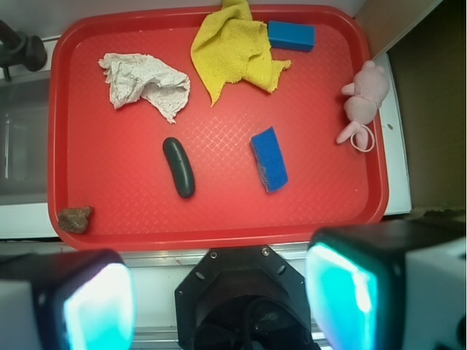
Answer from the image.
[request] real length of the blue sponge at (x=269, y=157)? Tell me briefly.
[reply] About 7.0 cm.
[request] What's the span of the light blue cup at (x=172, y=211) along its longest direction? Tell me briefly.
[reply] I can't see the light blue cup here.
